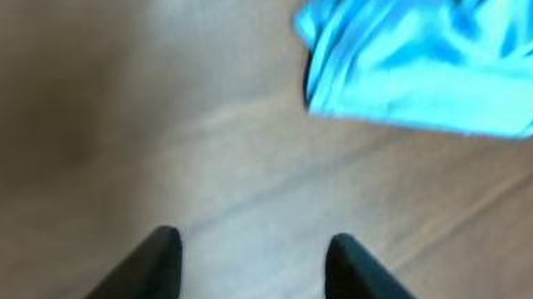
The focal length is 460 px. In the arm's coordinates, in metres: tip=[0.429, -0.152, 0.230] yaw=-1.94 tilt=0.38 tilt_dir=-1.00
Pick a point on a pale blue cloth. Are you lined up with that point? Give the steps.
Pale blue cloth: at (515, 40)
Where the gripper would land: (179, 87)
Error right in the image ≈ 0.243 m
Error up in the image ≈ 0.034 m
Image right, in the arm's axes = (cos(yaw), sin(yaw)) = (cos(-1.94), sin(-1.94)) = (-0.361, -0.933)
Image up, in the arm's axes = (-sin(yaw), cos(yaw)) = (0.933, -0.361)
Move = error right × image right + error up × image up = 0.243 × (-0.361, -0.933) + 0.034 × (0.933, -0.361) = (-0.056, -0.239) m
New position = tip + move = (0.429, -0.152) + (-0.056, -0.239) = (0.373, -0.391) m
Distance to move = √((-0.056)² + (-0.239)²) = 0.245 m
Lined up (within 0.02 m)? 0.245 ≥ 0.02, so no
